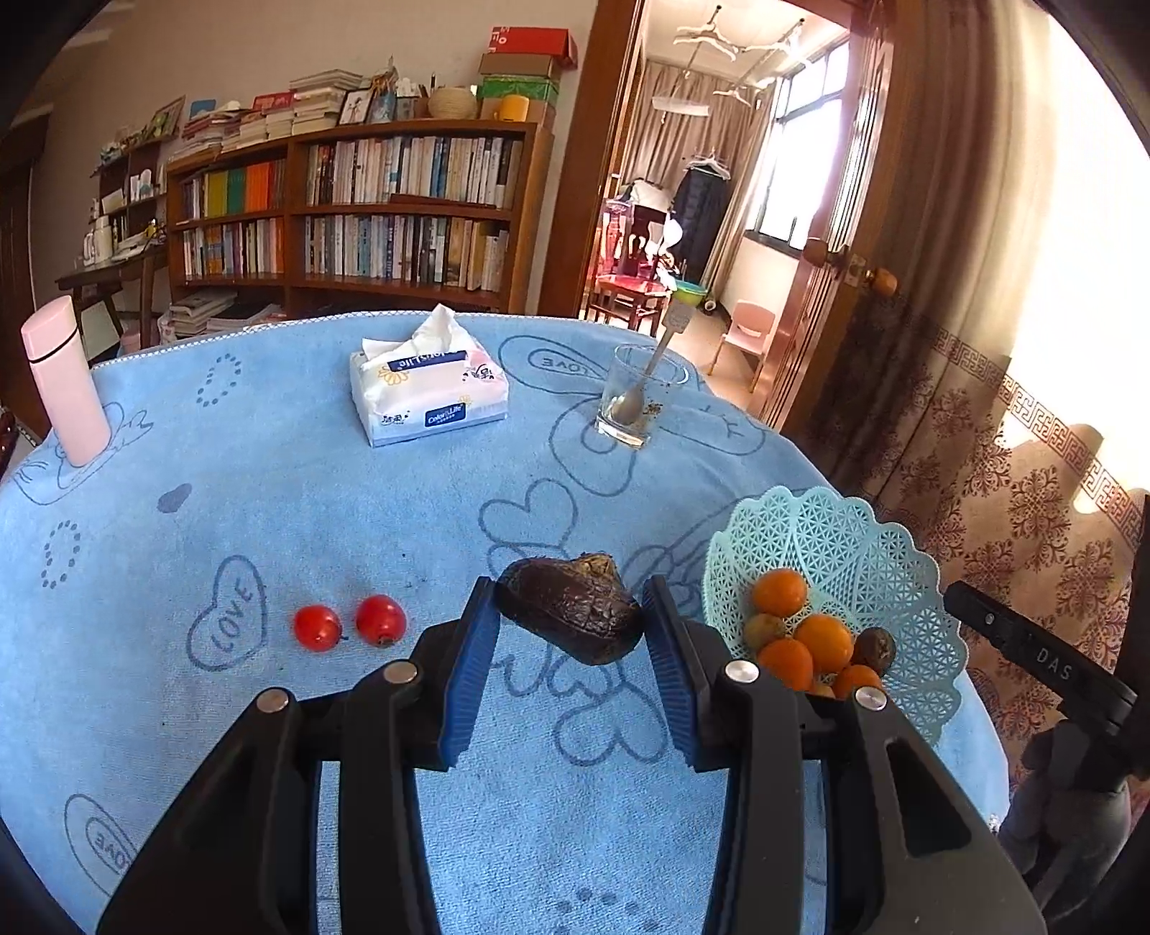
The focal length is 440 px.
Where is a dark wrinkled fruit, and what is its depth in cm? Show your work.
Location: (576, 612)
Edges: (505, 617), (639, 605)
Span in the image = √((639 - 505)² + (617 - 605)²) = 135 px
Physical span ≈ 3.4 cm
Depth = focal length · physical span / span in the image = 440 · 3.4 / 135 = 11.1 cm
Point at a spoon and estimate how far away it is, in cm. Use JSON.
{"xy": [637, 396], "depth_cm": 37.8}
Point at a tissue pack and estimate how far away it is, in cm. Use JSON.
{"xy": [428, 396], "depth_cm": 33.6}
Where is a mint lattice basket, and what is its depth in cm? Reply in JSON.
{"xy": [863, 547], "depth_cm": 29.2}
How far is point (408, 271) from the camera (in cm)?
120.9
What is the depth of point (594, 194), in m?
1.16
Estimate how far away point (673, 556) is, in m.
0.31
